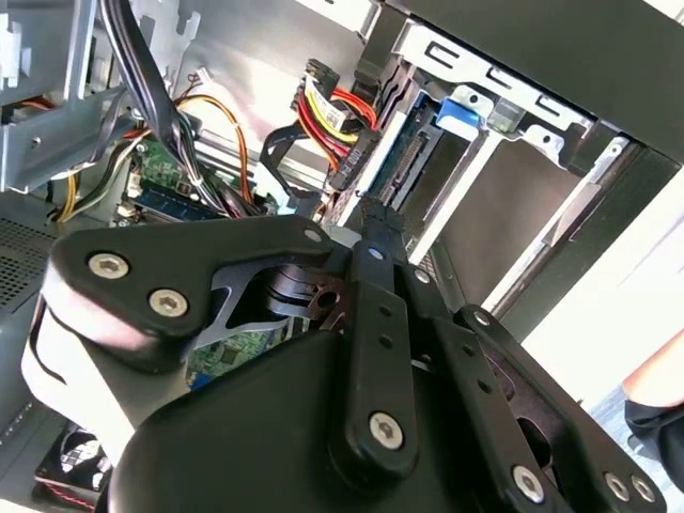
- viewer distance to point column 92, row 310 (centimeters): 6.6
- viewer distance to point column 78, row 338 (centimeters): 6.7
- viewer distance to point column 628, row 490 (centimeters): 7.9
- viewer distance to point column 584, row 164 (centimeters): 16.6
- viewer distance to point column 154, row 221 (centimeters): 34.8
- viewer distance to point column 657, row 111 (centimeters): 15.2
